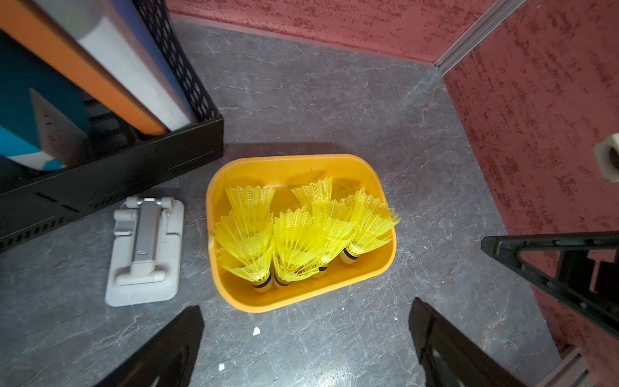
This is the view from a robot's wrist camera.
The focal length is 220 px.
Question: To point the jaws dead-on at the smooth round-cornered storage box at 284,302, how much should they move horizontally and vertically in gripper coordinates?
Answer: 2.3 cm left, then 11.6 cm down

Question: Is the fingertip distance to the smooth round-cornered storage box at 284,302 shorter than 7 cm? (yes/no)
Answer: No

